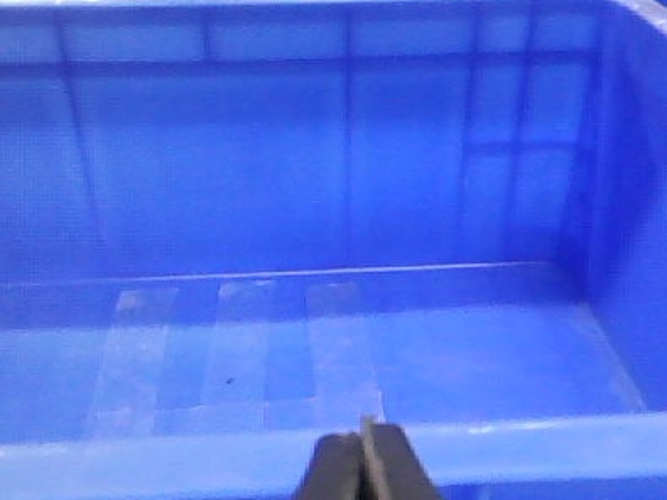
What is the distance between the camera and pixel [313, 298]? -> The depth is 45.1 cm.
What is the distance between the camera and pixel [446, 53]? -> The depth is 41.0 cm.
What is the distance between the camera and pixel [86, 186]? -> The depth is 43.7 cm.
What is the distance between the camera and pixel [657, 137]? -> The depth is 35.5 cm.
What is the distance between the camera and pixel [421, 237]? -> The depth is 46.4 cm.
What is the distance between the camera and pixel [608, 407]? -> The depth is 37.3 cm.
